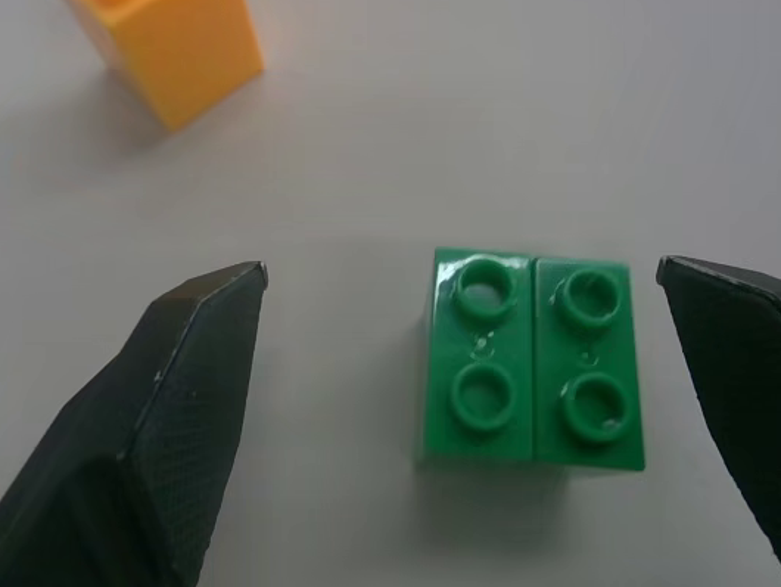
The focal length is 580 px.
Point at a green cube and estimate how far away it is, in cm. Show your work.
Pixel: (587, 412)
Edge pixels: (587, 261), (590, 464)
Size in the image = sqrt((590 - 587)^2 + (464 - 261)^2) = 203 px
Physical size ≈ 3.1 cm
Distance = focal length * physical size / size in the image = 580 * 3.1 / 203 = 8.9 cm
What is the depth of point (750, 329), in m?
0.075
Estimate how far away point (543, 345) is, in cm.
9.1
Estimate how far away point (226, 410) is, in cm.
7.8
